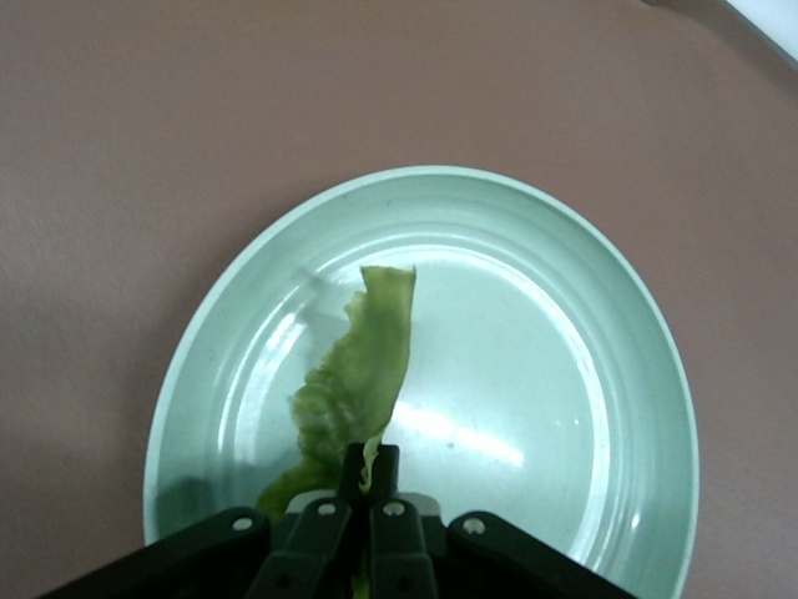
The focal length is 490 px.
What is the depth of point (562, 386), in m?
0.201
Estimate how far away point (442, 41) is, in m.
0.213
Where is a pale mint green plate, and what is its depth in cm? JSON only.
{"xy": [544, 412], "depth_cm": 19.7}
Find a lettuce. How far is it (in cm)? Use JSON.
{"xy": [344, 402], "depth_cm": 15.5}
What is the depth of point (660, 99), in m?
0.261
